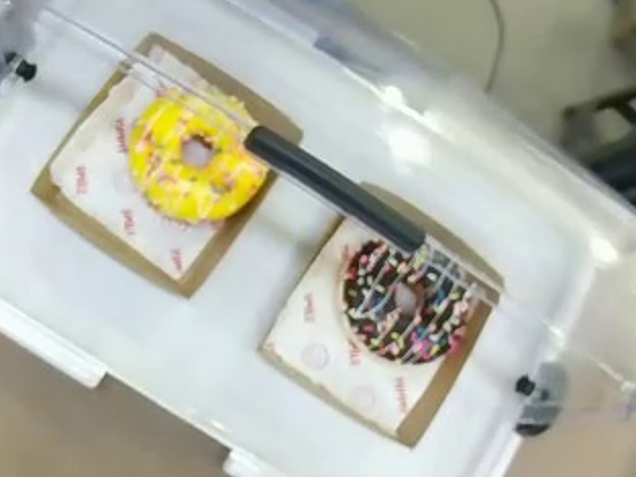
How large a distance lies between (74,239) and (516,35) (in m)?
1.436

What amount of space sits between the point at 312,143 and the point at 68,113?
9.35 inches

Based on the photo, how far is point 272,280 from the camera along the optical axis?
1.680 feet

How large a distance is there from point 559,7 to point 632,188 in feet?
1.886

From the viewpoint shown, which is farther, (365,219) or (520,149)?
(520,149)

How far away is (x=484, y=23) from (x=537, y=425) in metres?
1.314

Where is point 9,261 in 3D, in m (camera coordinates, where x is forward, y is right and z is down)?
(0.467, -0.207, 0.014)

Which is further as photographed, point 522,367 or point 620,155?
point 620,155

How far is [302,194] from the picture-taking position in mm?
528

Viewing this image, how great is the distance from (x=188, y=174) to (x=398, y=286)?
159 mm

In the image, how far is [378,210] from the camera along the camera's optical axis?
330 millimetres

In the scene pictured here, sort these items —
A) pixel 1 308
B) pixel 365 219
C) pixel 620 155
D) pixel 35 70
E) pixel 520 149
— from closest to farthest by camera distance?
pixel 365 219 → pixel 520 149 → pixel 1 308 → pixel 35 70 → pixel 620 155

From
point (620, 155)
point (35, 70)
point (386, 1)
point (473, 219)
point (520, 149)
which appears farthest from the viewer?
point (386, 1)

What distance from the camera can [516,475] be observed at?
539mm

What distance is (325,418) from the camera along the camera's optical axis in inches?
19.86

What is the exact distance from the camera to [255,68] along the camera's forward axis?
1.133ft

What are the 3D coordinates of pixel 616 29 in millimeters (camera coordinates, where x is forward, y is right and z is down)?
(1738, 770, -532)

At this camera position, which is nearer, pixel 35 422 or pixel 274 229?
pixel 35 422

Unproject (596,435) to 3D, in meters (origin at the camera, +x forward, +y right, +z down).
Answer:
(0.570, 0.235, 0.156)

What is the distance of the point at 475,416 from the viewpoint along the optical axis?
516 millimetres

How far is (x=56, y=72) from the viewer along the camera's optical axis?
49.7 cm

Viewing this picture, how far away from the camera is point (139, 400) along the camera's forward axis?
1.580ft

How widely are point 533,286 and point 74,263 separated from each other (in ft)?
0.971
